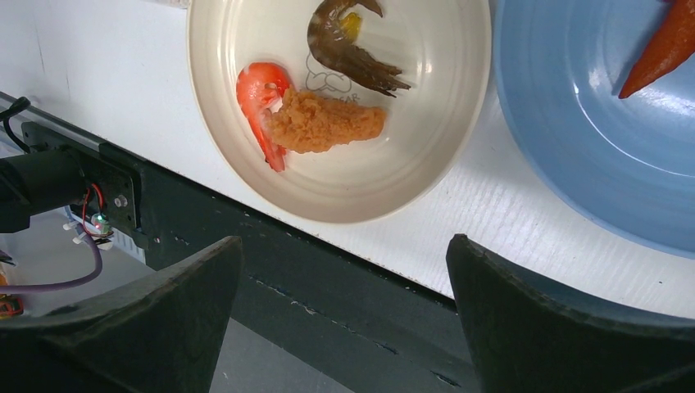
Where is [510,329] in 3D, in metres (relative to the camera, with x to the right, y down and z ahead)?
(0.043, 0.034, 0.093)

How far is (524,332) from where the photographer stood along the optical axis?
0.09m

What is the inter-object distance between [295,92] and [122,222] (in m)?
0.30

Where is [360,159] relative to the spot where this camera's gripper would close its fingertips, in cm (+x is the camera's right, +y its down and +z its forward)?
(0.9, -4.5, 8.6)

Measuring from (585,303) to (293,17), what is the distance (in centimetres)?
21.9

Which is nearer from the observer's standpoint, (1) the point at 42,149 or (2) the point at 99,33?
(2) the point at 99,33

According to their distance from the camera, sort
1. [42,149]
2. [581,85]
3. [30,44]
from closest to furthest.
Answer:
[581,85] → [30,44] → [42,149]

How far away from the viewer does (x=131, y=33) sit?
299 millimetres

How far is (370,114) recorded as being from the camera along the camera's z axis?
20.6 cm

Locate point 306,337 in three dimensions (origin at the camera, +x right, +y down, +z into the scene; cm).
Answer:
(-3.9, 12.8, 32.6)

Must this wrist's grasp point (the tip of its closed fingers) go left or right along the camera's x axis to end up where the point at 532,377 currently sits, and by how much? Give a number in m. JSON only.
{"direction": "right", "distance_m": 0.045}

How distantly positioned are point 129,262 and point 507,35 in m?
0.46

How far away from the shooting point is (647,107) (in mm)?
160

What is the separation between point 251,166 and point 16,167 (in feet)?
0.88

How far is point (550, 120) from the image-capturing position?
0.17m

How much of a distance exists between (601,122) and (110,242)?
0.50 meters

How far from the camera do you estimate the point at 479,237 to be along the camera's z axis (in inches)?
8.73

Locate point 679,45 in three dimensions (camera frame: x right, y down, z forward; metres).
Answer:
(0.133, -0.062, 0.142)

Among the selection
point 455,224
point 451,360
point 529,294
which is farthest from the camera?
point 451,360

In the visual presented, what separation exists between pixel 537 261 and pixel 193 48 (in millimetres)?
263

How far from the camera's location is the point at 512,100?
6.58 inches

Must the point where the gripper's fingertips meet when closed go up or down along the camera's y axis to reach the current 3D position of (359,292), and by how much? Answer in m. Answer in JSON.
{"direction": "down", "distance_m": 0.056}

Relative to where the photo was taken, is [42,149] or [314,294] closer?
[314,294]

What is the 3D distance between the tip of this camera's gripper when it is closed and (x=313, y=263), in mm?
151

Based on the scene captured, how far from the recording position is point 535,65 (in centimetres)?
16.9

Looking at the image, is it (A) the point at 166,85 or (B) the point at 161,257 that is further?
(B) the point at 161,257

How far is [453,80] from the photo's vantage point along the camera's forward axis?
7.53 inches
